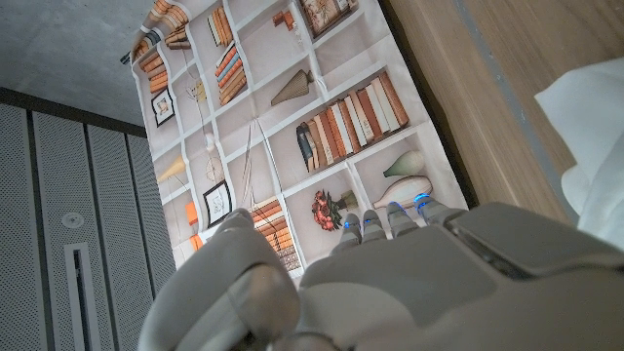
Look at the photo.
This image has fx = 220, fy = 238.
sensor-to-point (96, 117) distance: 128.1 cm
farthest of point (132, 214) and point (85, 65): Point (132, 214)
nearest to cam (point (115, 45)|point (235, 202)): Point (235, 202)
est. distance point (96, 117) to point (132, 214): 57.8 cm
